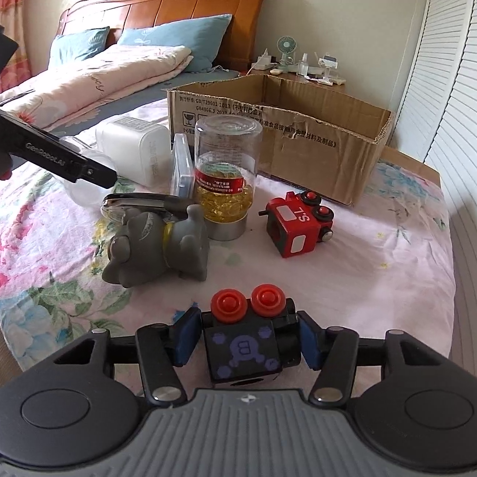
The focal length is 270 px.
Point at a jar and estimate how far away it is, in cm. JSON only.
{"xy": [228, 141], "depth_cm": 16.3}
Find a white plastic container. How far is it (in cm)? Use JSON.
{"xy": [138, 144], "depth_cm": 23.2}
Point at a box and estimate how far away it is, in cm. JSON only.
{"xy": [323, 141], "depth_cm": 23.6}
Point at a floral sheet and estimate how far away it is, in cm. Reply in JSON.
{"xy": [382, 274], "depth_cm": 20.8}
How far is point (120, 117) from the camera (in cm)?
25.0
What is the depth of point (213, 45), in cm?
105.0
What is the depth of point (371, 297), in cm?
19.1
